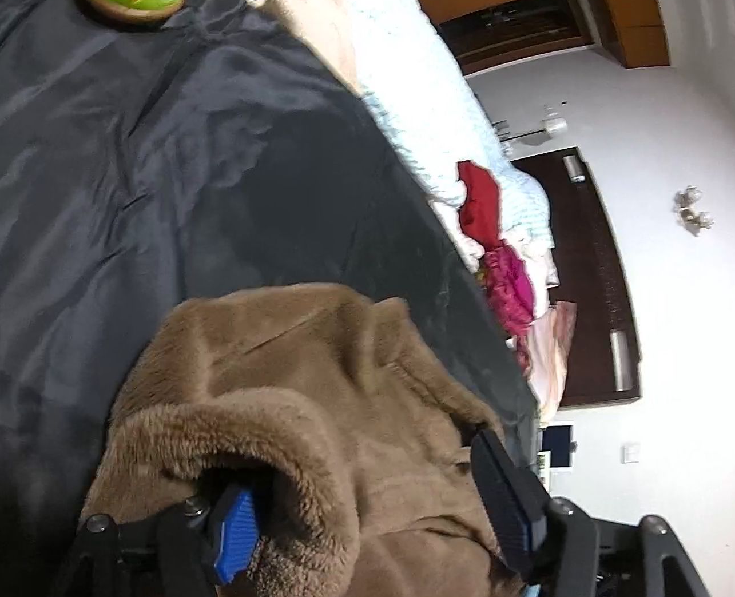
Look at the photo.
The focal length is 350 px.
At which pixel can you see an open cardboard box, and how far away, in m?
Open cardboard box not found
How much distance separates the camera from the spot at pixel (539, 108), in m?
~2.43 meters
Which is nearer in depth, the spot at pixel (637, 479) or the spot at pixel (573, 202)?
The spot at pixel (637, 479)
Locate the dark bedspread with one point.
(97, 183)
